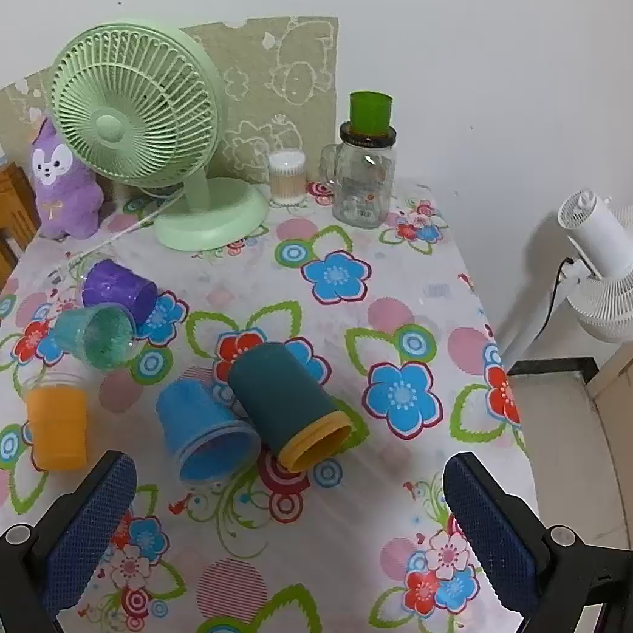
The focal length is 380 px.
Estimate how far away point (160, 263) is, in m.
0.476
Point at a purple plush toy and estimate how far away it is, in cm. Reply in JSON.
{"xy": [66, 189], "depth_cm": 46.4}
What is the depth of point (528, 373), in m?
1.129
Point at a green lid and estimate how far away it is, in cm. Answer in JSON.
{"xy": [370, 110], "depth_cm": 36.3}
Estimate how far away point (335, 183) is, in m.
0.459
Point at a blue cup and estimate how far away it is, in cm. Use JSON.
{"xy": [191, 422], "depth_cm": 27.4}
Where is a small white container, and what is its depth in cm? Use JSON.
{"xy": [285, 164], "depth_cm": 48.5}
